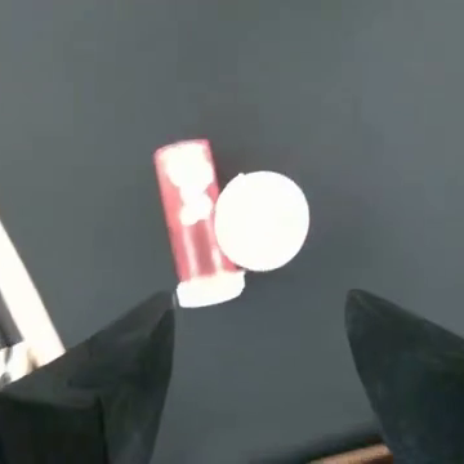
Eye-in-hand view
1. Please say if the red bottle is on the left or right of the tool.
left
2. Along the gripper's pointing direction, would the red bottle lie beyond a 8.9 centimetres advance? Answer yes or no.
no
